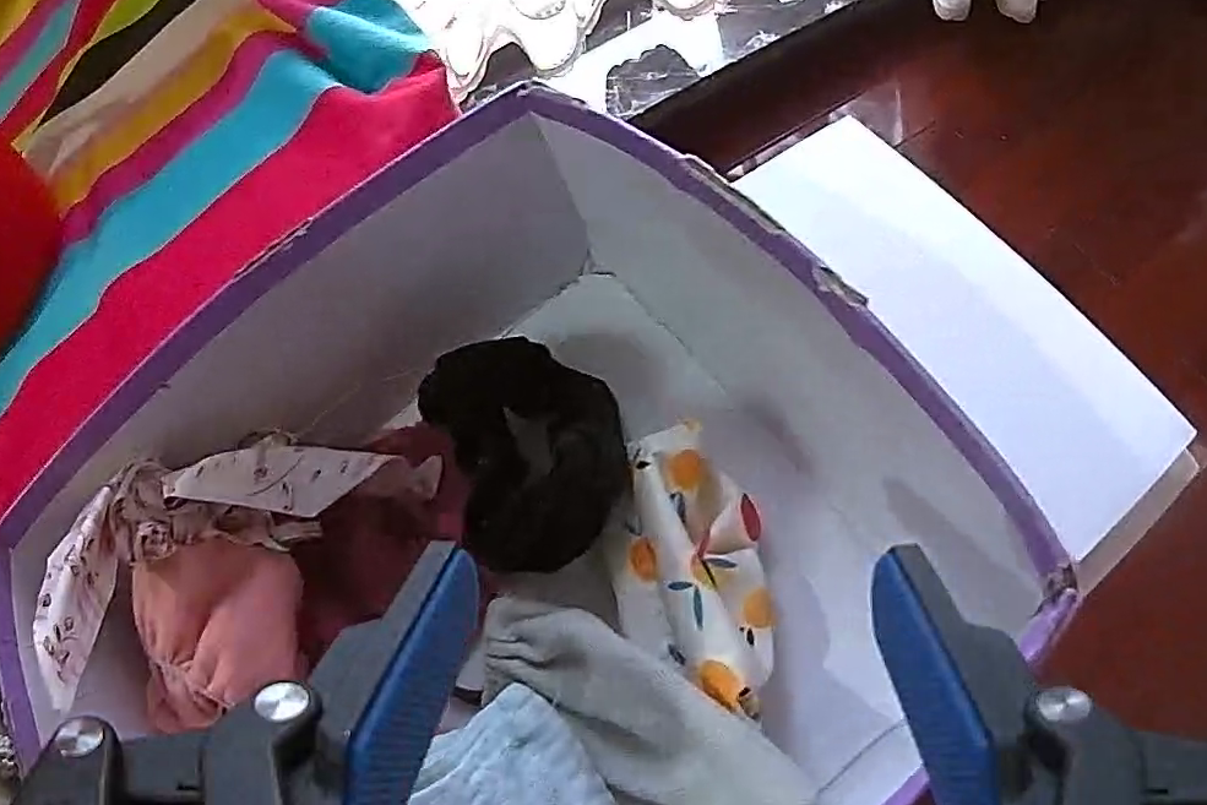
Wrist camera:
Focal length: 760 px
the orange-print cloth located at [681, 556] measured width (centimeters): 5
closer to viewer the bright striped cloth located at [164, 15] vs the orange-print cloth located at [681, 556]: orange-print cloth
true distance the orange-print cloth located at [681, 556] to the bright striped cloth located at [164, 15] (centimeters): 48
